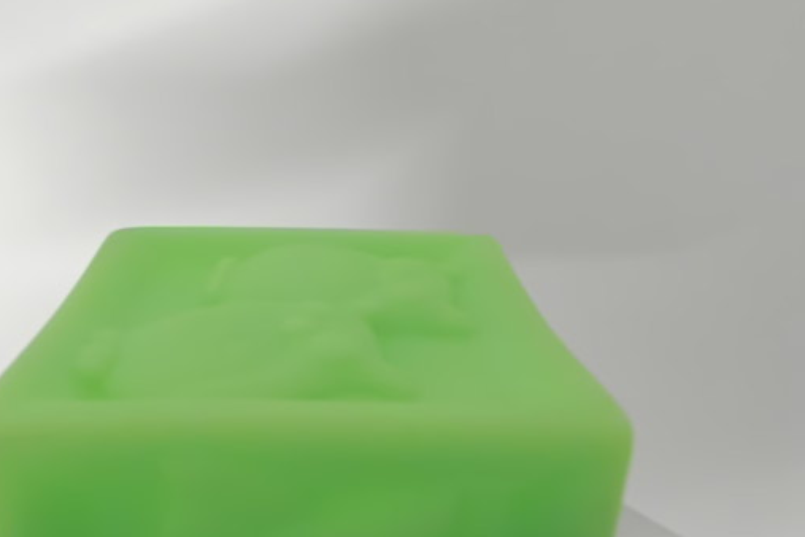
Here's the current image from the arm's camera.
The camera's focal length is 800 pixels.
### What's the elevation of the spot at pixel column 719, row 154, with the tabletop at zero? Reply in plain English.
Its height is 0.0 cm.

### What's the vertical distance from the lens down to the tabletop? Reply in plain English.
The camera is at 18.9 cm.

